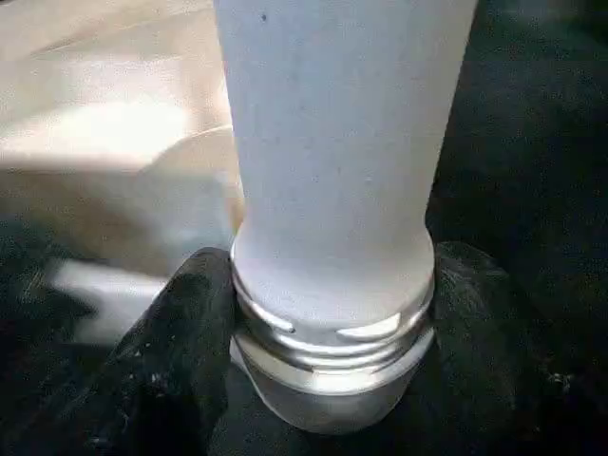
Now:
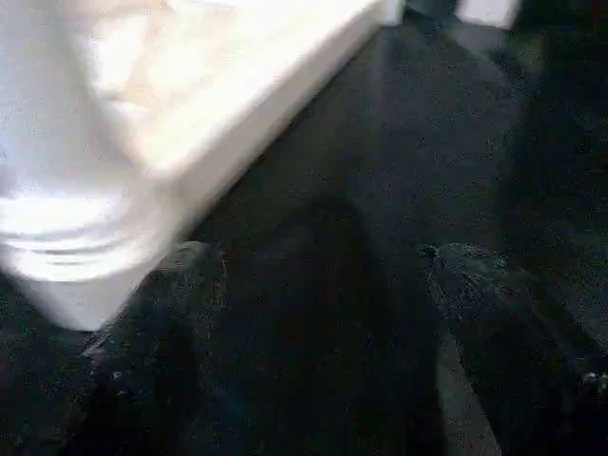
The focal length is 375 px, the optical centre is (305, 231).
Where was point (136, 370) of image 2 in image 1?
on the gripper
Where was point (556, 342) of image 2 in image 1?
on the gripper
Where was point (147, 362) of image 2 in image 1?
on the gripper
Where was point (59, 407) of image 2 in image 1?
on the gripper
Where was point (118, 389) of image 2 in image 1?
on the gripper
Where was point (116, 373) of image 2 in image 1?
on the gripper
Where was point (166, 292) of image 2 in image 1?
on the gripper
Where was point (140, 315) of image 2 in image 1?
on the gripper
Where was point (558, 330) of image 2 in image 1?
on the gripper
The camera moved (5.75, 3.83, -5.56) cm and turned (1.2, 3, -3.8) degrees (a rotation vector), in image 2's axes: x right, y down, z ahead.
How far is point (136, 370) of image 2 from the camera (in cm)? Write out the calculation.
Same point in image 1: it moves with the camera, so can't triangulate
Estimated depth ~ 6.0 cm
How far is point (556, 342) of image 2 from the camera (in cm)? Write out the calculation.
Same point in image 1: it moves with the camera, so can't triangulate
Estimated depth ~ 6.6 cm
